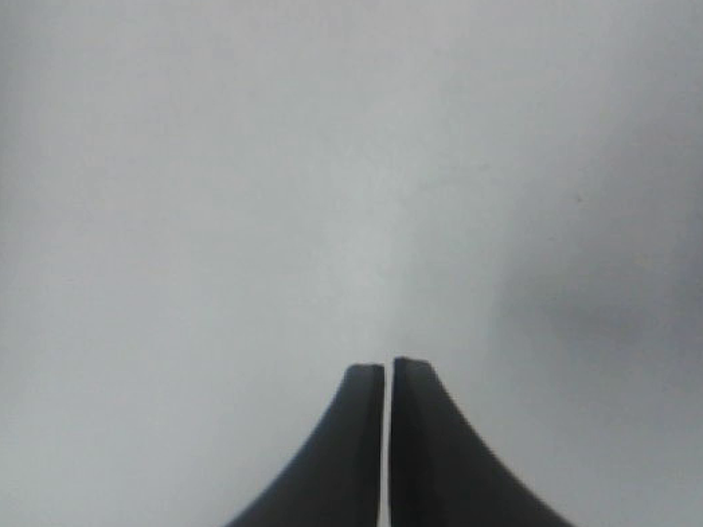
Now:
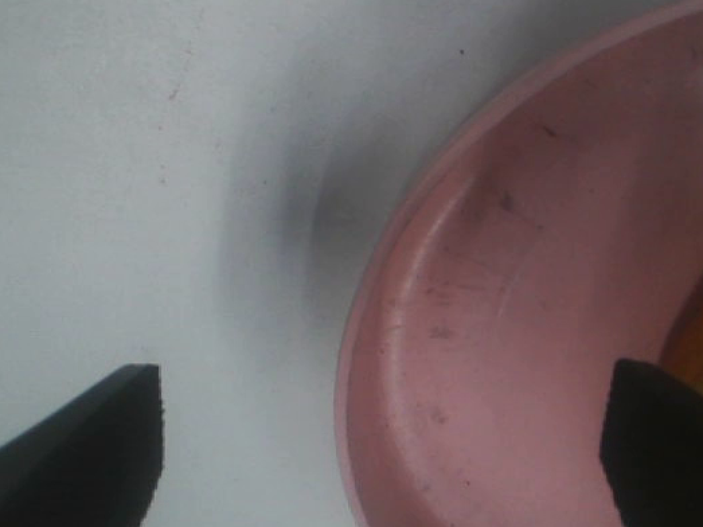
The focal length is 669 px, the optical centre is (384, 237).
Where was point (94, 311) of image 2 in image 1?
out of view
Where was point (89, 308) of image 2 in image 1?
out of view
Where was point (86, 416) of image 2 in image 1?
on the gripper
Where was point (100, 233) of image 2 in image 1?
out of view
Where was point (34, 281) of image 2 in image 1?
out of view
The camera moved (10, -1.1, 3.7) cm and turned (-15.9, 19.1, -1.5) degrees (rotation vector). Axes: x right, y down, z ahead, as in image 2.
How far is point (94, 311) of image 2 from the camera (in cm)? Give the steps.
In image 1: out of view, so can't triangulate
Estimated depth ≈ 15.8 cm
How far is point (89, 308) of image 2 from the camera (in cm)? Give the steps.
In image 1: out of view, so can't triangulate
Estimated depth ≈ 15.8 cm
